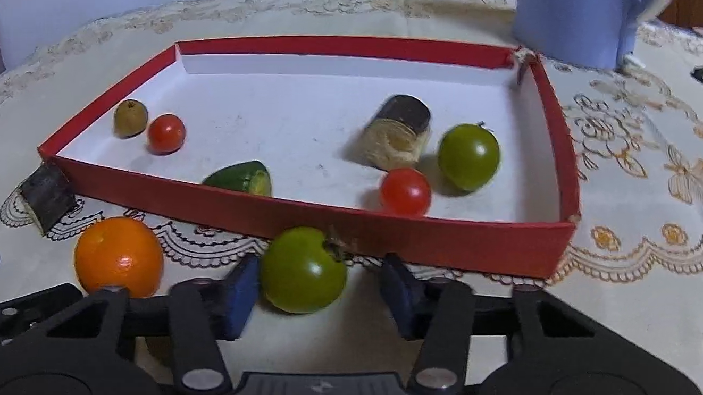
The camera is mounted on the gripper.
Would a camera move just long enough to touch the green tomato at (304,269) be too short to touch the dark cut chunk? Return JSON.
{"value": "yes"}
With y measured downward from the top of the image, whose center has the lower y number, the green tomato at (304,269) or the dark cut chunk? Return JSON.
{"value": "the dark cut chunk"}
